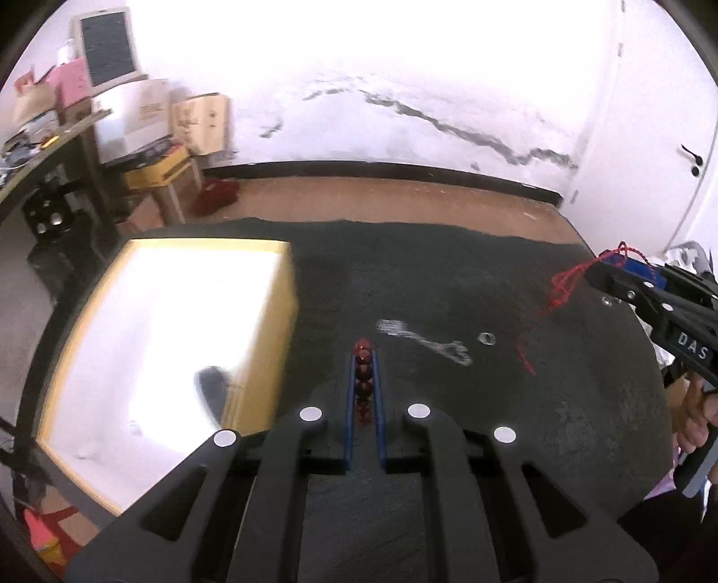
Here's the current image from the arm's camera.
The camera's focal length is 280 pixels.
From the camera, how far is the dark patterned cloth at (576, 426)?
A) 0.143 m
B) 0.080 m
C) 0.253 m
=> C)
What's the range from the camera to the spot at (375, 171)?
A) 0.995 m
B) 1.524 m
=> B)
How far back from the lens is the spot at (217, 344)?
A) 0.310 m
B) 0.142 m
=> A)
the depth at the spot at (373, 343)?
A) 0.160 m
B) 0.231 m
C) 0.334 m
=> C)
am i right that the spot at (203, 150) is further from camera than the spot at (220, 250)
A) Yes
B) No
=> A)
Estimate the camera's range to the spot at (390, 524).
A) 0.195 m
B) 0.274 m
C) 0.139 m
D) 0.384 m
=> A)
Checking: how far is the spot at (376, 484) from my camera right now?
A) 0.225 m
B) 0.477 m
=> A)
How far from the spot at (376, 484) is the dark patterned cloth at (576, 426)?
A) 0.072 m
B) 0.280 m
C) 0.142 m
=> B)
